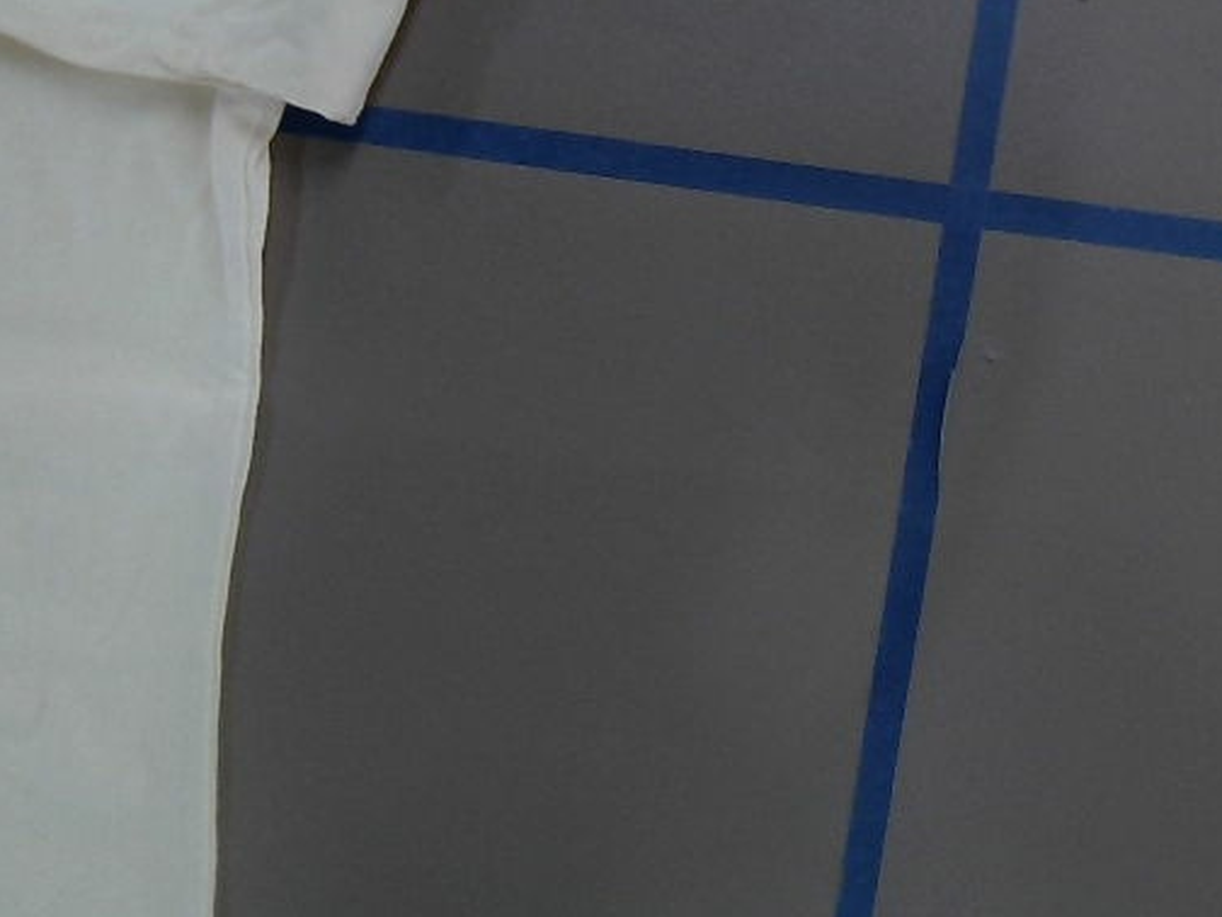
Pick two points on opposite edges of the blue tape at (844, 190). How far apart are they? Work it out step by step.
Actual size ≈ 17.1 cm
Edge pixels: (286, 113), (946, 204)
Size in pixels = √((946 − 286)² + (204 − 113)²) = 666 px
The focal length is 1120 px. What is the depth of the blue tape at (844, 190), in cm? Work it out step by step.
Distance from the camera = focal length × actual size ÷ size in pixels = 1120 × 17.1 ÷ 666 = 28.8 cm
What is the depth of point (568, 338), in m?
0.288
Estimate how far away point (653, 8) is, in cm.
28.5
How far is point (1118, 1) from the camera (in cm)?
28.4
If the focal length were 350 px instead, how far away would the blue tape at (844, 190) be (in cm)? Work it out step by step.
Distance from the camera = focal length × actual size ÷ size in pixels = 350 × 17.1 ÷ 666 = 9.0 cm
